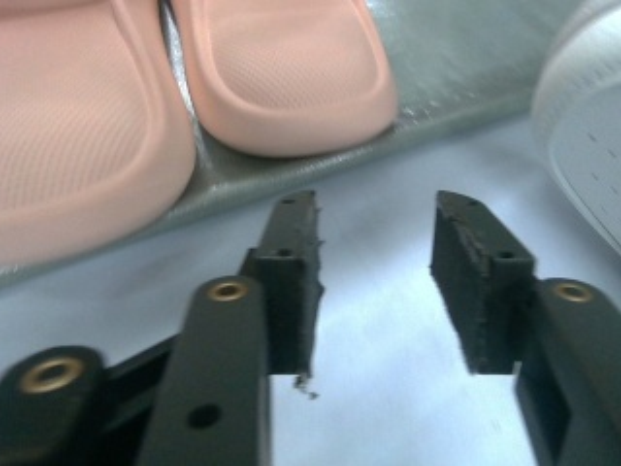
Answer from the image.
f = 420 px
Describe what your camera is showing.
Two dark gripper fingers are held open over a pale, shiny surface, with a pair of peach-pink slipper-like items on a grey-green mat at the top left and part of a rounded white object at the right.
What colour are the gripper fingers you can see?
Black or dark grey
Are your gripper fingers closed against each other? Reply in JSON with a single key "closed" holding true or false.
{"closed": false}
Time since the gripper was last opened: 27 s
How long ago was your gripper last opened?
27 seconds ago
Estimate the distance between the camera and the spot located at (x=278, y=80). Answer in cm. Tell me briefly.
Maybe 16.4 cm.
